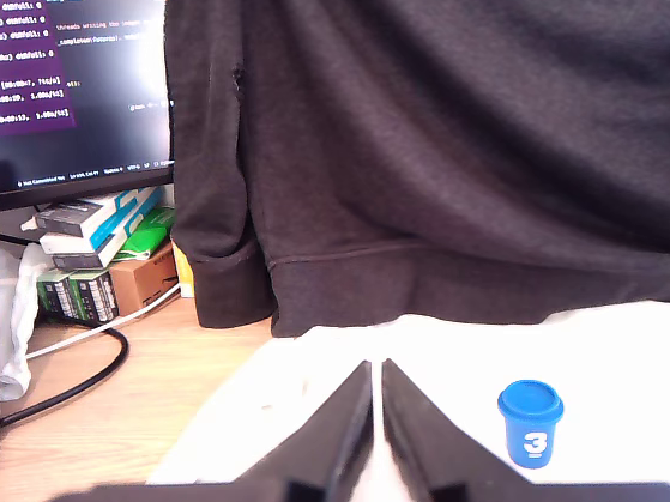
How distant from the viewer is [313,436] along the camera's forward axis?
0.093 m

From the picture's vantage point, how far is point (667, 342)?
1.405 feet

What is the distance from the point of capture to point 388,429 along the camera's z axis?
10.6 cm

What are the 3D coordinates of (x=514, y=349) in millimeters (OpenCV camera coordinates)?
(148, 81, 444)

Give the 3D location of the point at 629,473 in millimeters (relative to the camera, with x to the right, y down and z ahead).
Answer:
(175, 133, 319)

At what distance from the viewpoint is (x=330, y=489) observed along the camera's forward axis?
79 millimetres

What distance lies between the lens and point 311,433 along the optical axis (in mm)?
94

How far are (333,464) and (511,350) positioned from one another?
1.281 feet

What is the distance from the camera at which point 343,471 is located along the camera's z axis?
0.288 ft

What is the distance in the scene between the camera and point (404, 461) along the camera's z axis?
0.301 ft

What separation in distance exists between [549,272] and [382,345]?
16.0 centimetres

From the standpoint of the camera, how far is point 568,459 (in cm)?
33.5

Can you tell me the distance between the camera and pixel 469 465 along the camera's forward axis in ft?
0.268

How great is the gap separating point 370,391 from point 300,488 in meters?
0.052

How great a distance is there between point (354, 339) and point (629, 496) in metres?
0.433

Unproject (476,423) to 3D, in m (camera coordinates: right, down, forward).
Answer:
(0.097, 0.119, 0.372)
